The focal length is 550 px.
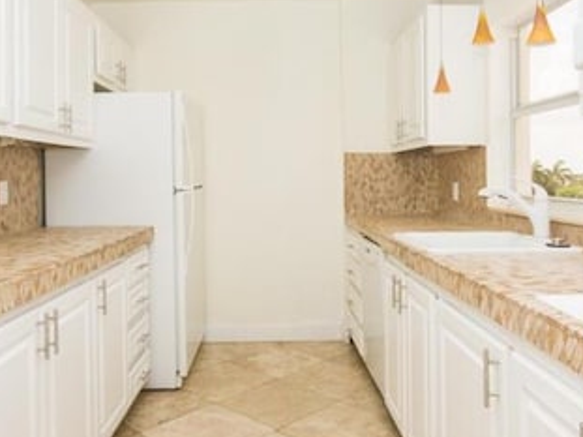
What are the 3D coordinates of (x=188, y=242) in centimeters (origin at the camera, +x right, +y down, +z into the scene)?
(-58, 13, 313)

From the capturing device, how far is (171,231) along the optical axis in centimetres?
300

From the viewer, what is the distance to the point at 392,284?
2.40m

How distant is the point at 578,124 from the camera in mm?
2391

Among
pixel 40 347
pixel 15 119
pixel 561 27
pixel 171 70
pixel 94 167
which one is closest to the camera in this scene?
pixel 40 347

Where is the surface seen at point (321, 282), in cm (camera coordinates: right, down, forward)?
(21, 43, 398)

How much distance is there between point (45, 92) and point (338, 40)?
2.23 meters

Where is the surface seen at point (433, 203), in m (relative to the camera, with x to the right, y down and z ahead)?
(0.99, -0.12, 3.92)

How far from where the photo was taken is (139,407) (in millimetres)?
2869

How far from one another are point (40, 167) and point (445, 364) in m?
2.34

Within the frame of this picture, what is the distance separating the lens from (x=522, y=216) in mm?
2616

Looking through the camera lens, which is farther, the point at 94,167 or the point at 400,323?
the point at 94,167

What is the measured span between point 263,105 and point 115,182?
1.33 metres

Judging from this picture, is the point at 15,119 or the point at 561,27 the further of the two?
the point at 561,27

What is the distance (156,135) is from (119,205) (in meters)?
0.43

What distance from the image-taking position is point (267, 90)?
3874 millimetres

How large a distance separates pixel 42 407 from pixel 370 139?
2810 mm

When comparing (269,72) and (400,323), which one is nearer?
(400,323)

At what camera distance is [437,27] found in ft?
9.58

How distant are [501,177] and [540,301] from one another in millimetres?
1877

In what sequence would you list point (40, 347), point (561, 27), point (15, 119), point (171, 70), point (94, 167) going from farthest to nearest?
point (171, 70) → point (94, 167) → point (561, 27) → point (15, 119) → point (40, 347)

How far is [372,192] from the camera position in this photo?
394 centimetres

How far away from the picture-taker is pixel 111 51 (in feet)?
10.5
